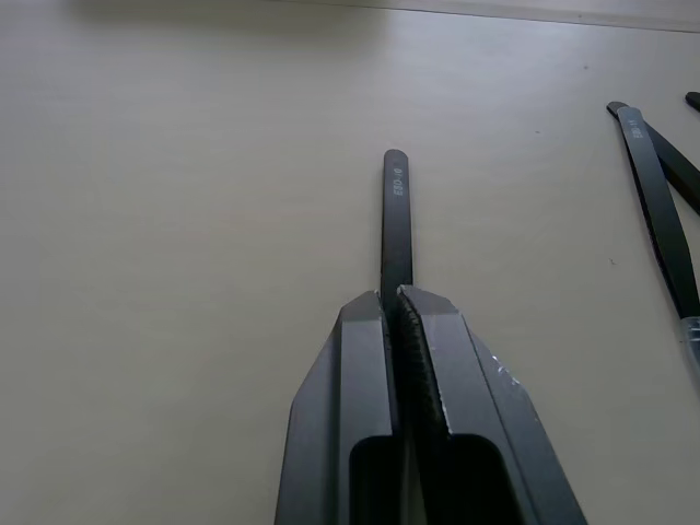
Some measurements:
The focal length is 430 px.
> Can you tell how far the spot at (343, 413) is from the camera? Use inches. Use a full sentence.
The spot at (343, 413) lies at roughly 2.4 inches from the camera.
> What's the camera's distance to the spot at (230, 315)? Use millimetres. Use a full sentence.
The spot at (230, 315) lies at roughly 103 millimetres from the camera.
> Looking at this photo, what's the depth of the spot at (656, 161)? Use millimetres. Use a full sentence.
The depth of the spot at (656, 161) is 141 millimetres.
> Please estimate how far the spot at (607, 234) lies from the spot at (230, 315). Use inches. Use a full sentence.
Measured in 3D, the distance from the spot at (607, 234) to the spot at (230, 315) is 4.2 inches.
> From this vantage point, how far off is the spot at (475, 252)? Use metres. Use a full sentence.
The estimated depth of the spot at (475, 252) from the camera is 0.117 metres.
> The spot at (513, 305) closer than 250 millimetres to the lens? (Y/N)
Y
